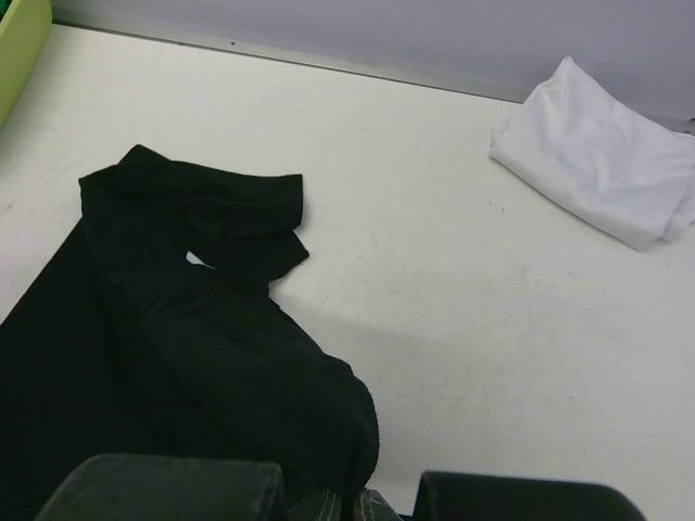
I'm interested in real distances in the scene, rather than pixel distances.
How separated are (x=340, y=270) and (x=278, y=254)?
0.205ft

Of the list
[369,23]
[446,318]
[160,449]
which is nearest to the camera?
[160,449]

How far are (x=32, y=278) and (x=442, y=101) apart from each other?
1.519 ft

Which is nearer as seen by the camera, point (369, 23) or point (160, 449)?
point (160, 449)

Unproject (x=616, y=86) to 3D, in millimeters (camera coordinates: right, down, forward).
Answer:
(327, -209, 510)

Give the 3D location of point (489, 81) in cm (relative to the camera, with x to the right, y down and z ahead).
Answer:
(17.2, -21.2, 50.8)

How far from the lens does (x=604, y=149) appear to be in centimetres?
46.6

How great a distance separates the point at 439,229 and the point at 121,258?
1.013ft

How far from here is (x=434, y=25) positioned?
1.615 feet

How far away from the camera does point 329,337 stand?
0.404 m

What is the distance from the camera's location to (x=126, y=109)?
1.515 ft

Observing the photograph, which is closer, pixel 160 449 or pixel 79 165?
pixel 160 449

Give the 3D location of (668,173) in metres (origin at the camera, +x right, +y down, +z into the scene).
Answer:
(0.349, -0.093, 0.456)

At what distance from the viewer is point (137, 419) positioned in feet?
1.164

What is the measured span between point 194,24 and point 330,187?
0.868 feet

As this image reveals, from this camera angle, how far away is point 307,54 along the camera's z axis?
49.4 centimetres

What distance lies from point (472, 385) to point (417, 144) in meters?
0.256

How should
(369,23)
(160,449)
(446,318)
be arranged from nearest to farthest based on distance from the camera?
(160,449)
(446,318)
(369,23)

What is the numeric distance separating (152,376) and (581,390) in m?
0.393

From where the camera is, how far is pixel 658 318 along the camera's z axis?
0.426m

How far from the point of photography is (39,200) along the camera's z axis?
428 millimetres

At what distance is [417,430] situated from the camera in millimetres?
385

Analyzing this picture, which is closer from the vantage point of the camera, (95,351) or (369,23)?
(95,351)
